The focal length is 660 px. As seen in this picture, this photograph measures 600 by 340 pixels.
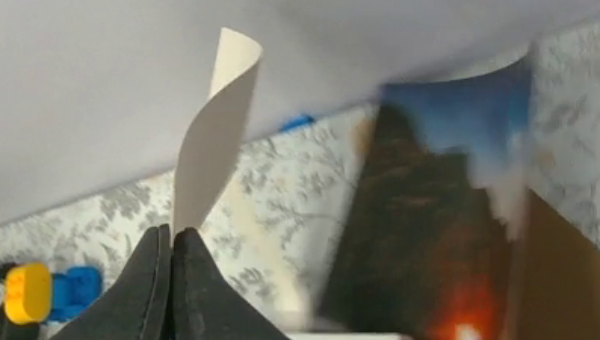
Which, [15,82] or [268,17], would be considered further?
[15,82]

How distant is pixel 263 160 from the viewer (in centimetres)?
62.9

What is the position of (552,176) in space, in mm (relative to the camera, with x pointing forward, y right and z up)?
(493, 171, -4)

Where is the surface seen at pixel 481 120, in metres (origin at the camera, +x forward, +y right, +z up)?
(0.518, 0.131, 0.037)

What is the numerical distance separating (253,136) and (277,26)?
0.609 ft

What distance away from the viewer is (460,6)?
1.566 feet

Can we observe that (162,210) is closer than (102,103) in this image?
No

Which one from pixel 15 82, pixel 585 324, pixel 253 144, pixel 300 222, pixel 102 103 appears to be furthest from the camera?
pixel 253 144

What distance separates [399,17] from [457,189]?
132mm

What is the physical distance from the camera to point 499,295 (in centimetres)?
46.5

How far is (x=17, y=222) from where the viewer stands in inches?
32.20

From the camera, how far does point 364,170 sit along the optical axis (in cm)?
55.8

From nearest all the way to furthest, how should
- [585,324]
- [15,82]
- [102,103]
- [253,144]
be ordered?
[585,324] < [15,82] < [102,103] < [253,144]

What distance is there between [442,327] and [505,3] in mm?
227

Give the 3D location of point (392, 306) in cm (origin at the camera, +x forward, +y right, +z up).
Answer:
(50.1, 6.5, -9.9)

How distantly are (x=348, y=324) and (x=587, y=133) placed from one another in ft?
0.704

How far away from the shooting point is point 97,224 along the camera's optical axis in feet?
2.407

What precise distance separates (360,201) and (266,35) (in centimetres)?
15.9

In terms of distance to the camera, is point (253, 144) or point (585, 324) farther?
point (253, 144)

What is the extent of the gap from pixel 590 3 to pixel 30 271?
56.9cm

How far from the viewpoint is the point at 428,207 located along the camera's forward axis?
0.510m

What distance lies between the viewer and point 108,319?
0.087 meters

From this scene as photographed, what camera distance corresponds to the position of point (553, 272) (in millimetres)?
475
